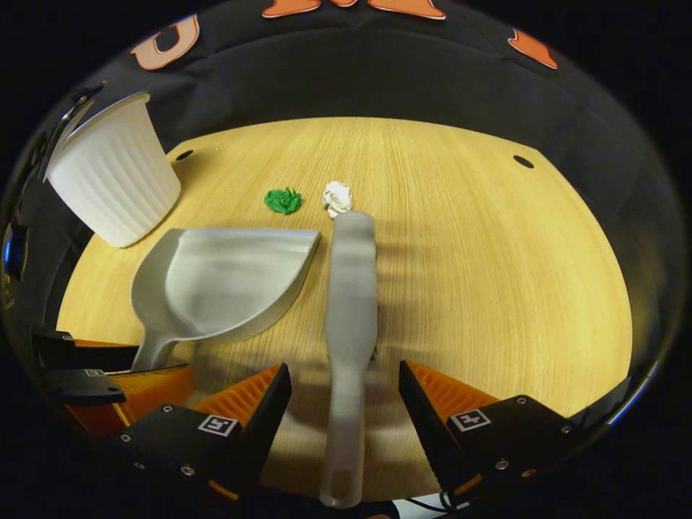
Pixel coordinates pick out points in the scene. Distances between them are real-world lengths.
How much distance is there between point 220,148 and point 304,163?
27.6 cm

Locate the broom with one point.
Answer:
(349, 303)

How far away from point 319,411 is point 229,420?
10.6 centimetres

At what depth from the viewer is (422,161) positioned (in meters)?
0.331

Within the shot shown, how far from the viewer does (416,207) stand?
0.875 ft

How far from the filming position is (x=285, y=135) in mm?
418

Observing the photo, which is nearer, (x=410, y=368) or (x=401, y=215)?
(x=410, y=368)

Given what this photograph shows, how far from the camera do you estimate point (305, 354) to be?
0.175m

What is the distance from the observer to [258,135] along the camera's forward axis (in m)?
0.437

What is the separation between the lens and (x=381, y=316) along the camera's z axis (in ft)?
0.630

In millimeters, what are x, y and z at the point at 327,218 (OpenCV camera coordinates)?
(-21, -55, 263)

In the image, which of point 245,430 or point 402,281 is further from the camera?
point 402,281

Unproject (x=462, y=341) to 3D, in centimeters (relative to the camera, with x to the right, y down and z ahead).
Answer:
(10.3, 8.0, 17.2)

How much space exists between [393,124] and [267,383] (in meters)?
0.551

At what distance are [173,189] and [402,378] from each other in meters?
0.423

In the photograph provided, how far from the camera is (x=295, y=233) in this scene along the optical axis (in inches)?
9.33

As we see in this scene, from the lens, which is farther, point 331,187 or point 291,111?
point 291,111

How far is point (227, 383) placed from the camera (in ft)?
0.516
